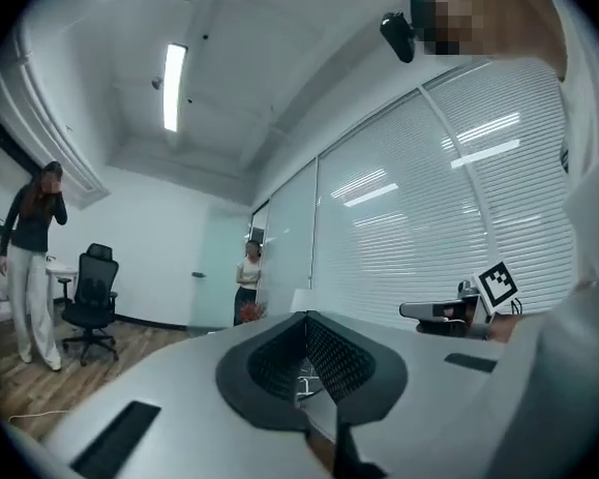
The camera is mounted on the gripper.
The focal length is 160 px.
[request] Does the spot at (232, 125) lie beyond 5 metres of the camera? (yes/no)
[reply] No
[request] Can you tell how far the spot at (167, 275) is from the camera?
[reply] 2.14 metres
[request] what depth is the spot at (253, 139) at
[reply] 2.44 metres
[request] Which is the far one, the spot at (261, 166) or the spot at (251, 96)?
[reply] The spot at (261, 166)
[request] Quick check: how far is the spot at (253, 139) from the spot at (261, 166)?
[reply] 0.97 metres
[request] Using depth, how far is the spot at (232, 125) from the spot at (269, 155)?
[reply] 1.01 metres
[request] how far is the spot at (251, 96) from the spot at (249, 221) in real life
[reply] 2.23 metres
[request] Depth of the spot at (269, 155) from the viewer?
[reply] 3.10 metres
